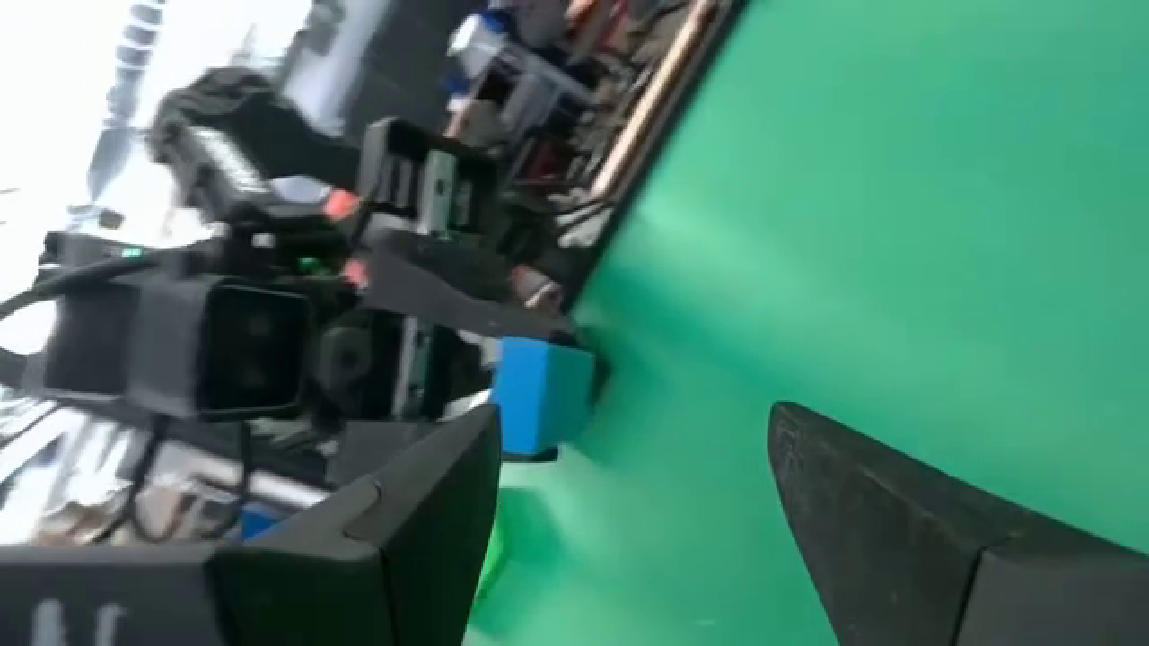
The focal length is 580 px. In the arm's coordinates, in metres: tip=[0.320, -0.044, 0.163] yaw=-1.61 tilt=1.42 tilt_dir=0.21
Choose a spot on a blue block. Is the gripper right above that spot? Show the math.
Blue block: at (544, 374)
Spot straight below the gripper: (1126, 639)
Gap right in the image ≈ -0.030 m
Gap up in the image ≈ 0.040 m
Image right, in the arm's axes = (cos(yaw), sin(yaw)) = (cos(-1.61), sin(-1.61)) = (-0.039, -0.999)
Image up, in the arm's axes = (-sin(yaw), cos(yaw)) = (0.999, -0.039)
Move = gap right · image right + gap up · image up = -0.030 · (-0.039, -0.999) + 0.040 · (0.999, -0.039) = (0.041, 0.028) m
Goal = tip + move = (0.320, -0.044) + (0.041, 0.028) = (0.361, -0.016) m
Distance to move = √(0.041² + 0.028²) = 0.050 m
Lined up (within 0.02 m)? 0.050 ≥ 0.02, so no
